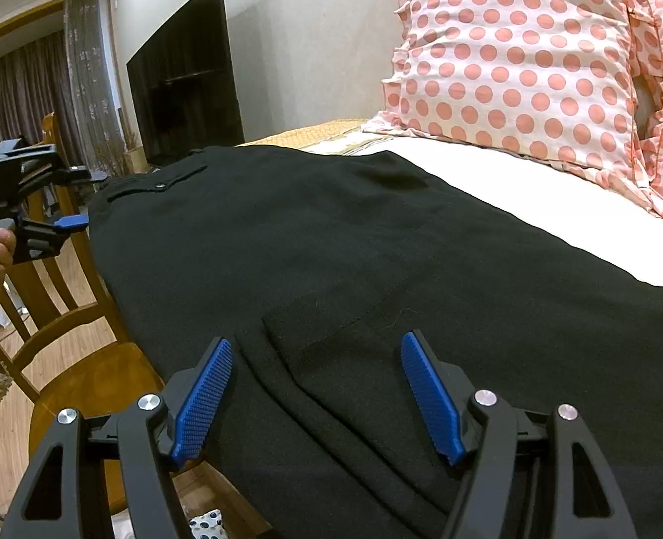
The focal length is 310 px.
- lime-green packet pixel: not in frame
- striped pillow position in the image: striped pillow not visible
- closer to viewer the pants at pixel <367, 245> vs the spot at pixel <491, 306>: spot at pixel <491, 306>
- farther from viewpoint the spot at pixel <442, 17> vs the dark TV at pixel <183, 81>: dark TV at pixel <183, 81>
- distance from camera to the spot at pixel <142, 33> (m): 1.253
